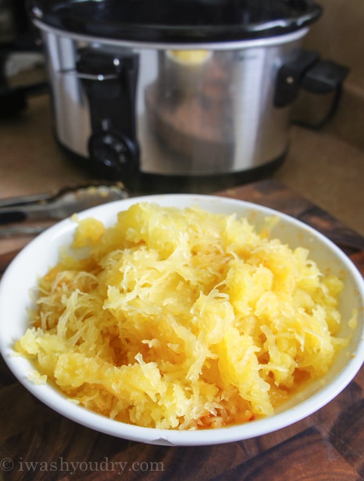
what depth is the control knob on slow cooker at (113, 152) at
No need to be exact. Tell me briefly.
Depth: 30 inches.
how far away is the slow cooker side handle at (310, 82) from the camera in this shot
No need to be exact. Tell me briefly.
28 inches from the camera.
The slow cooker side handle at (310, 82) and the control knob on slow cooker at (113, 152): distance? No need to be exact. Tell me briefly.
Approximately 8 inches.
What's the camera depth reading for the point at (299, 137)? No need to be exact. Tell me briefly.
I'd say 38 inches.
